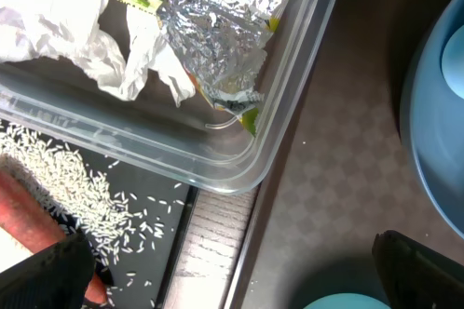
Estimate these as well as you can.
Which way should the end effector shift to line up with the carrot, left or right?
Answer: left
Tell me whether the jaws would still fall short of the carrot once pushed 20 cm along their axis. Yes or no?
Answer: no
